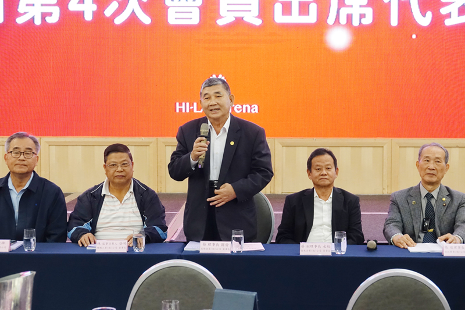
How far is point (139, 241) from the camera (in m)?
5.368
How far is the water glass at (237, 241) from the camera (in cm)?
538.9
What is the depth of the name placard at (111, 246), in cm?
538.4
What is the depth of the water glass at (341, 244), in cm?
534.3
